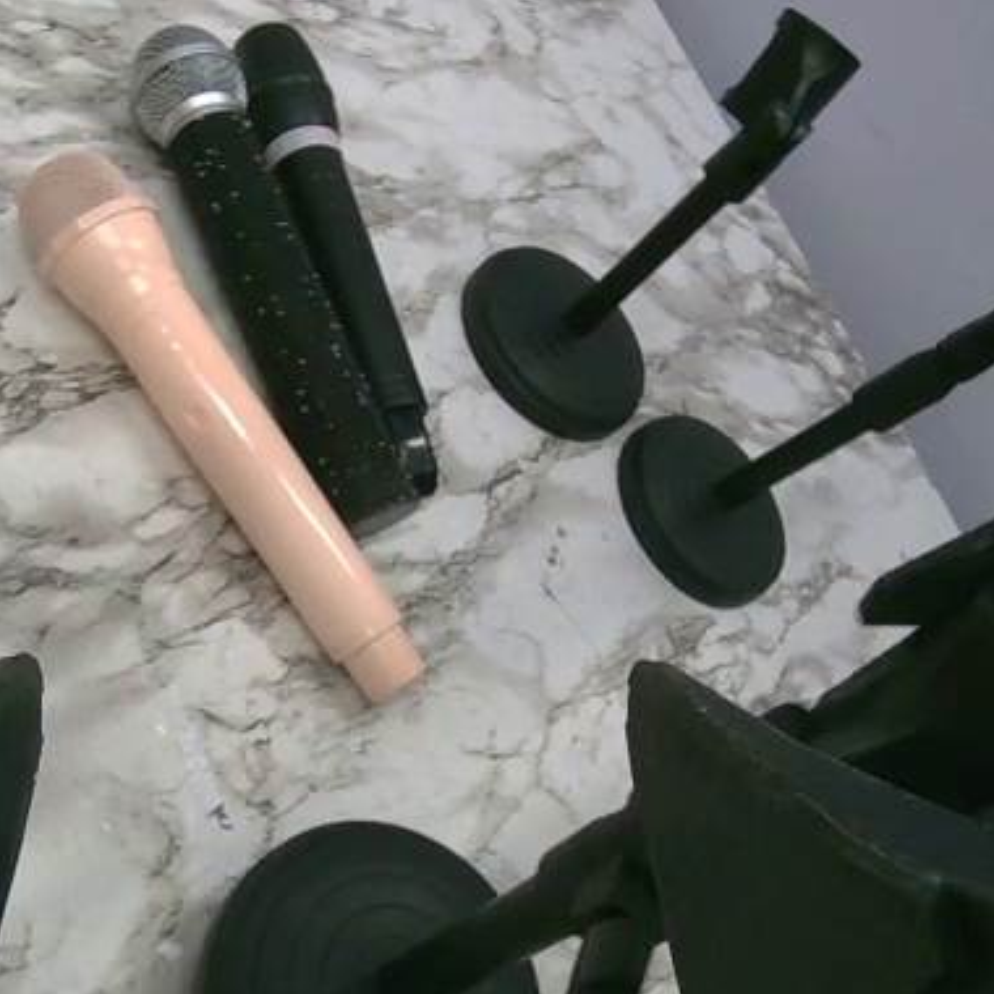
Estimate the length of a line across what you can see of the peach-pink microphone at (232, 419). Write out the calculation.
Real size ~ 23.0 cm
Edges: (43, 168), (422, 671)
Apparent size = sqrt((422 - 43)**2 + (671 - 168)**2) = 630 px
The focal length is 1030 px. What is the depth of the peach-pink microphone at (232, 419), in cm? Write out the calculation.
Depth = focal length * real size / apparent size = 1030 * 23.0 / 630 = 37.6 cm
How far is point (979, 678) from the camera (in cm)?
16.9
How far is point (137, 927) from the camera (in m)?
0.318
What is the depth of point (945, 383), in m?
0.433
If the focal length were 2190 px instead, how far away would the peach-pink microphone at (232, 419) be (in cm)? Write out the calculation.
Depth = focal length * real size / apparent size = 2190 * 23.0 / 630 = 80.0 cm
